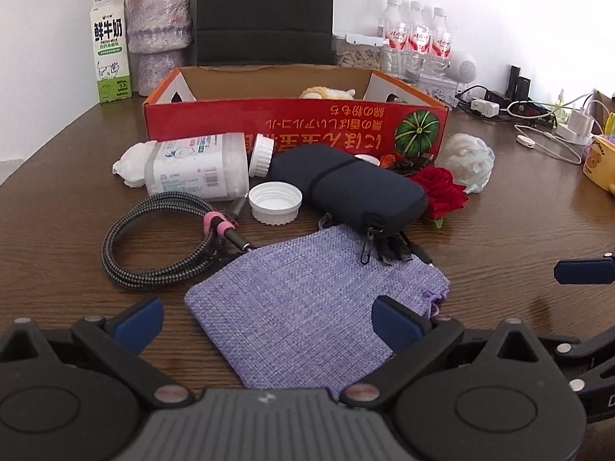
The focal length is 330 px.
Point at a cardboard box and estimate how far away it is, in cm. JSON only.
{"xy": [250, 99], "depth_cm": 29.5}
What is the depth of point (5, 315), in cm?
16.5
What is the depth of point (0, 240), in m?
0.229
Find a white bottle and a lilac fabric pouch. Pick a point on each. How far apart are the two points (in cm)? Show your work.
White bottle: at (204, 166), depth ≈ 25.0 cm
Lilac fabric pouch: at (287, 312), depth ≈ 16.8 cm
Difference across the image ≈ 10.8 cm
Depth difference = 25.0 - 16.8 = 8.2 cm
Distance = √(difference across the image² + depth difference²) = √(10.8² + 8.2²) = 13.6 cm
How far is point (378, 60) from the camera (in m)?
0.572
